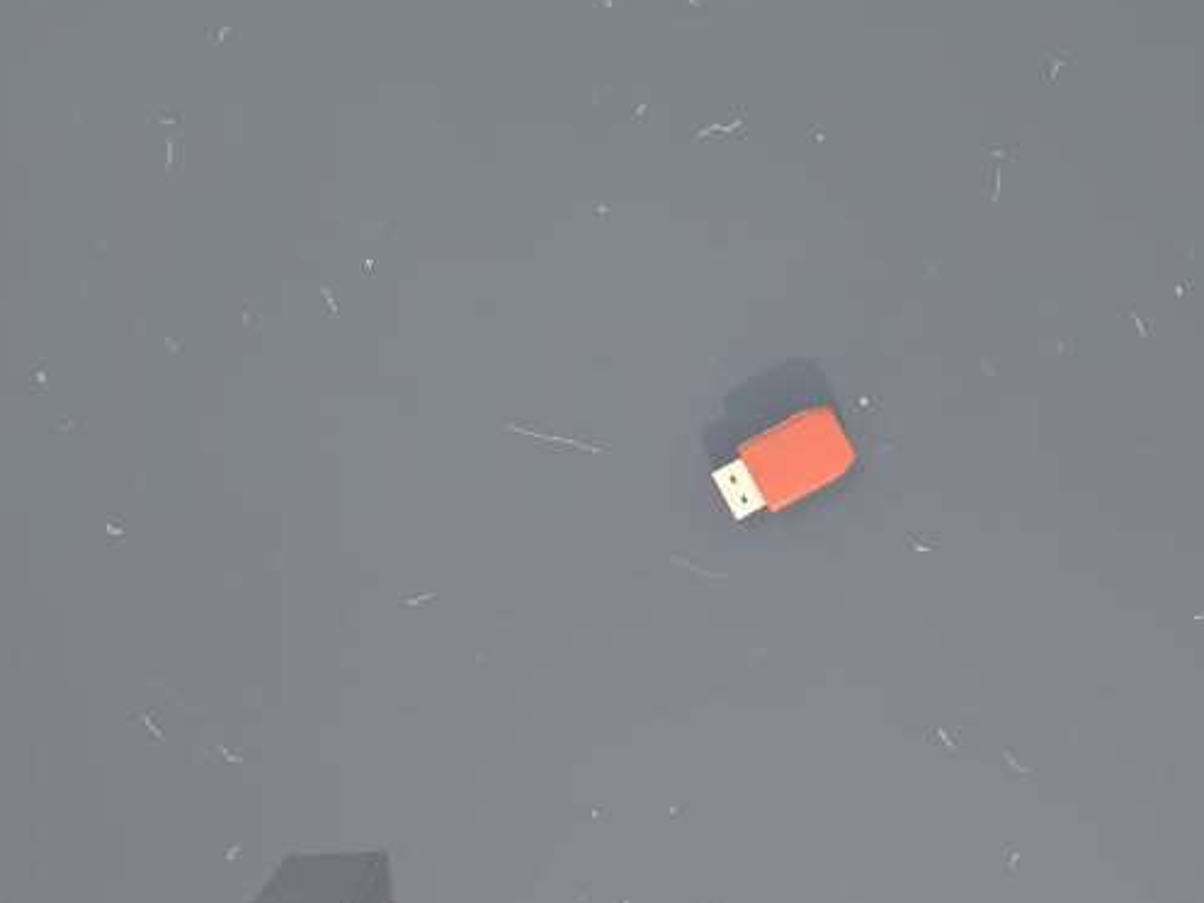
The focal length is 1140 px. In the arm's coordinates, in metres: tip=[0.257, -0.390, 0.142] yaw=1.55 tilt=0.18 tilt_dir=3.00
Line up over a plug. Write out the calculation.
Plug: pixel (785, 462)
Going straight down, the gripper lands at: (738, 582)
Error right in the image ≈ 0.013 m
Error up in the image ≈ 0.033 m
Image right, in the arm's axes = (cos(yaw), sin(yaw)) = (cos(1.55), sin(1.55)) = (0.021, 1.000)
Image up, in the arm's axes = (-sin(yaw), cos(yaw)) = (-1.000, 0.021)
Move = error right × image right + error up × image up = 0.013 × (0.021, 1.000) + 0.033 × (-1.000, 0.021) = (-0.033, 0.014) m
Goal = tip + move = (0.257, -0.390) + (-0.033, 0.014) = (0.224, -0.376) m
Length of the move = √((-0.033)² + 0.014²) = 0.036 m
Lined up before moving (within 0.02 m)? 0.036 ≥ 0.02, so no
